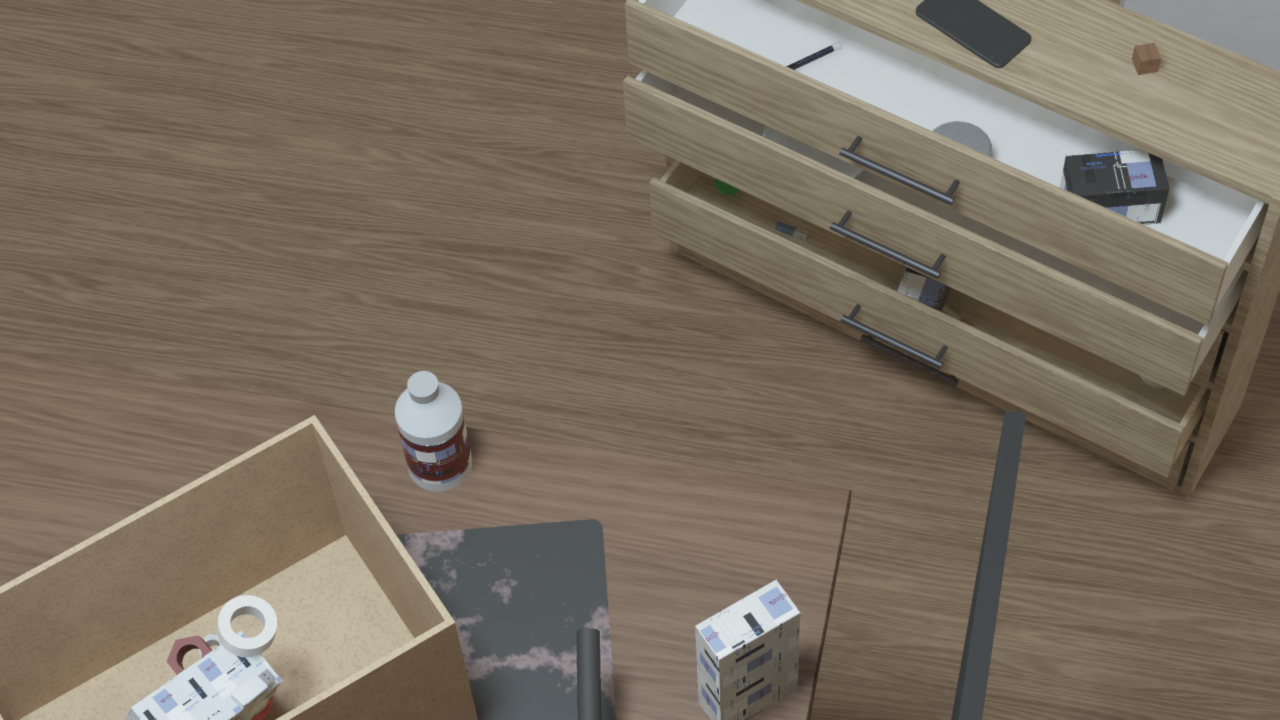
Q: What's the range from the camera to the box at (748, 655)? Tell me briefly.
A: From the lens, the box at (748, 655) is about 211 cm away.
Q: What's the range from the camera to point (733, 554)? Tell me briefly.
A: From the lens, point (733, 554) is about 233 cm away.
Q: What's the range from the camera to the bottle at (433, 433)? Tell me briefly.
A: From the lens, the bottle at (433, 433) is about 229 cm away.
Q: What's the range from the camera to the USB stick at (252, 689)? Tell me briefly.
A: From the lens, the USB stick at (252, 689) is about 210 cm away.
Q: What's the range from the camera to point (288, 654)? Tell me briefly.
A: From the lens, point (288, 654) is about 228 cm away.
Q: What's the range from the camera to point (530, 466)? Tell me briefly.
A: From the lens, point (530, 466) is about 239 cm away.
